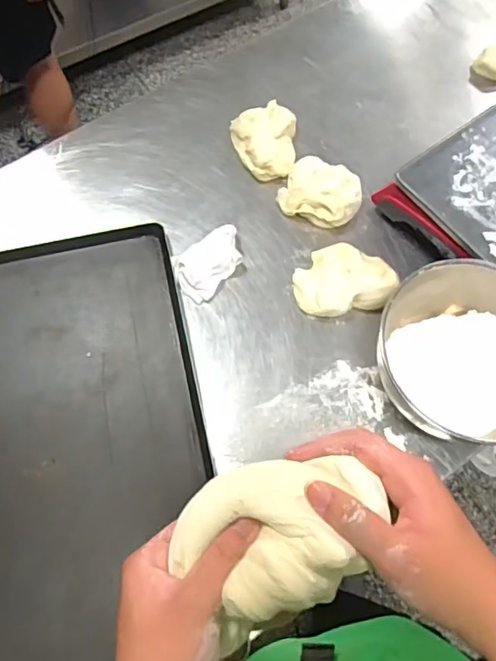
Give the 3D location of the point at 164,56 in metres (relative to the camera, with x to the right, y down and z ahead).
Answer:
(-0.303, -1.002, 1.909)

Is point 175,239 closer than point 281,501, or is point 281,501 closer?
point 281,501

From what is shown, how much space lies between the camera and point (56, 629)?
1.988 ft

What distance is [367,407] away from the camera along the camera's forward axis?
0.70 m

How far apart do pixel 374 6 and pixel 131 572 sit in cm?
109.4

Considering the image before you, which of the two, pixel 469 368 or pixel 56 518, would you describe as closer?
pixel 56 518

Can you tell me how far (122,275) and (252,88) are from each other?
1.334 ft

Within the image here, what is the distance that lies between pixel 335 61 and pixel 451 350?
22.59 inches

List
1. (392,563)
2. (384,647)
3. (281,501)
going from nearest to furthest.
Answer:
(392,563)
(281,501)
(384,647)

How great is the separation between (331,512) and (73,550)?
1.525ft

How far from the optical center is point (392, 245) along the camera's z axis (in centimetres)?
79.8

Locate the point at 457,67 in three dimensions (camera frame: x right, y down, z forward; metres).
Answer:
(0.372, -0.467, 0.927)

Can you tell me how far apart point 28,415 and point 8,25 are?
1046 mm

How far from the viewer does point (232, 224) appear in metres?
0.79

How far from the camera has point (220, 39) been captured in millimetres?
1933

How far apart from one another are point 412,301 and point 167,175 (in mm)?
433

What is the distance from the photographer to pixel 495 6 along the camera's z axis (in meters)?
0.98

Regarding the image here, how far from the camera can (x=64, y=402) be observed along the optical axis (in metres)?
0.71

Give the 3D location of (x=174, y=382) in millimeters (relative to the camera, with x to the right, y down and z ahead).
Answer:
(-100, 70, 710)

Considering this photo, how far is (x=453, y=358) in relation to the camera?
73.1 centimetres

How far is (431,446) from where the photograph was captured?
0.68 metres

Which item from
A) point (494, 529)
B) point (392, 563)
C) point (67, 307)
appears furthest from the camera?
point (494, 529)

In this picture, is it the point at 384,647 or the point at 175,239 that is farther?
the point at 175,239
